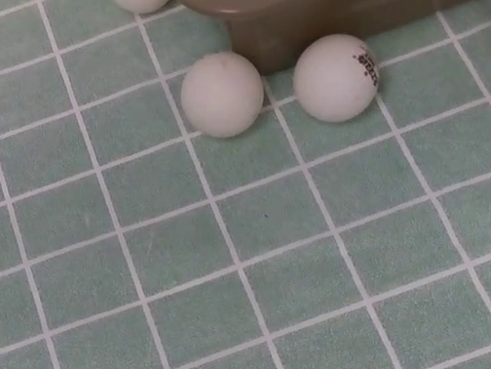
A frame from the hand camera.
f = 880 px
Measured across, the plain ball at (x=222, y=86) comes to 3.9 centimetres.
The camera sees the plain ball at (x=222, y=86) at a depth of 40.6 centimetres.
